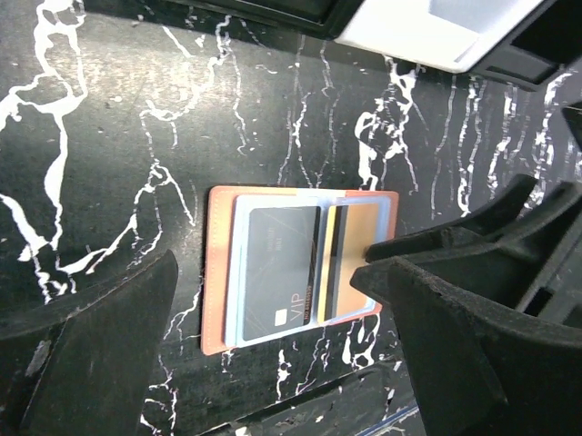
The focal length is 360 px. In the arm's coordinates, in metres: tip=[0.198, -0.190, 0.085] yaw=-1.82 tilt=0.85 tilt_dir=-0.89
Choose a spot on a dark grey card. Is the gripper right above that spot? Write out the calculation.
Dark grey card: pixel (282, 253)
Going straight down, the gripper lands at: (217, 232)
Gap right in the image ~ 0.041 m
Gap up in the image ~ -0.019 m
Image right, in the arm's axes = (cos(yaw), sin(yaw)) = (cos(-1.82), sin(-1.82)) = (-0.247, -0.969)
Image up, in the arm's axes = (-sin(yaw), cos(yaw)) = (0.969, -0.247)
Move = gap right * image right + gap up * image up = 0.041 * (-0.247, -0.969) + (-0.019) * (0.969, -0.247) = (-0.029, -0.035) m
Goal = tip + move = (0.198, -0.190) + (-0.029, -0.035) = (0.169, -0.225) m
Distance to move = sqrt((-0.029)**2 + (-0.035)**2) = 0.045 m
Lined up (within 0.02 m)? 0.045 >= 0.02, so no
